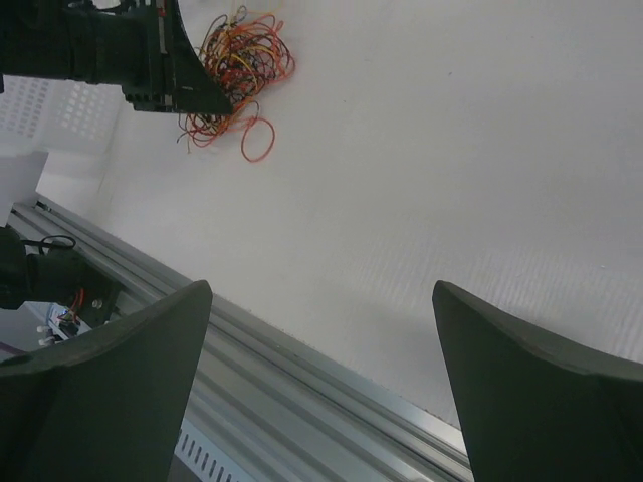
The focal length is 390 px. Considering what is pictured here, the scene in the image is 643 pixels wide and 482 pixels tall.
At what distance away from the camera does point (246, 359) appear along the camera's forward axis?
1.240 ft

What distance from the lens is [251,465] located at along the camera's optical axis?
354mm

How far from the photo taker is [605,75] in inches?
10.37

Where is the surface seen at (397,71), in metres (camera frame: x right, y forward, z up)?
(0.067, 0.348, 0.156)

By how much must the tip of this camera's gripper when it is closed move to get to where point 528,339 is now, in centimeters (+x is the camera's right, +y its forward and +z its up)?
(4.8, -6.2, -0.4)

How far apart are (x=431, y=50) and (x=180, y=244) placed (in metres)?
0.332

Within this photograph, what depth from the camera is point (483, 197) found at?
11.41 inches

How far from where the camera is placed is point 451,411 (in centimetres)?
27.7

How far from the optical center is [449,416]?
277 millimetres

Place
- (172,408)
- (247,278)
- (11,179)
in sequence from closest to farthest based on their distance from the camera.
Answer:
(172,408) → (247,278) → (11,179)

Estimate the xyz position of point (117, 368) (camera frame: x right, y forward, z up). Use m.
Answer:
(-0.044, 0.084, -0.026)

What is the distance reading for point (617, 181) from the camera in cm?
24.9

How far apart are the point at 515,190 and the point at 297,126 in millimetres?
217

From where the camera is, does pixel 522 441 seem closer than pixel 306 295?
Yes

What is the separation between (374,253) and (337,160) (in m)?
0.098

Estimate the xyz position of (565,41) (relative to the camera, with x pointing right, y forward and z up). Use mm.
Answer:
(176, 281, 148)

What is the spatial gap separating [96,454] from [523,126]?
1.019 feet

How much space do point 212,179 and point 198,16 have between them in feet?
0.799

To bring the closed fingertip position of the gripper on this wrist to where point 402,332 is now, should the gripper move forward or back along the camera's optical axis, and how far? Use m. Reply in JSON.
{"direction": "forward", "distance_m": 0.155}

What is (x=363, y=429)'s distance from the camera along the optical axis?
30.7 cm

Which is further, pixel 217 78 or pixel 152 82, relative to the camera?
pixel 217 78

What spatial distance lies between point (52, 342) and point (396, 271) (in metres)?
0.531

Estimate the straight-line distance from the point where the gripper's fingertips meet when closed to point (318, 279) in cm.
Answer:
20.3

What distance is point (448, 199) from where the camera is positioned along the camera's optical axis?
0.303m

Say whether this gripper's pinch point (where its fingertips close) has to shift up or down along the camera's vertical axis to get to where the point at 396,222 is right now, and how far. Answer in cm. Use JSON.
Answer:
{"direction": "up", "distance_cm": 3.7}

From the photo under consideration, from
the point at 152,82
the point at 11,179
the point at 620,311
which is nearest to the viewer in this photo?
the point at 620,311

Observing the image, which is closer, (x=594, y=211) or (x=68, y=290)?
(x=594, y=211)
